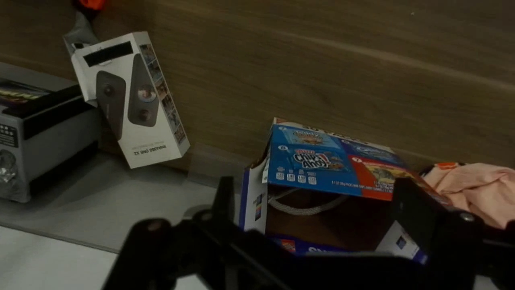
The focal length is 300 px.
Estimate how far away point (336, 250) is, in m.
0.501
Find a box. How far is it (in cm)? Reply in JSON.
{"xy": [315, 156], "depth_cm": 44.3}
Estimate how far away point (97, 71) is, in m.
0.524
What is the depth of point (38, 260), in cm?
41.4
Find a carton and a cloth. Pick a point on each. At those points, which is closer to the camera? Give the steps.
Carton: at (130, 105), depth: about 54.3 cm
Cloth: at (478, 189), depth: about 59.8 cm
Comparison: 54.3 < 59.8
Closer to the camera: carton
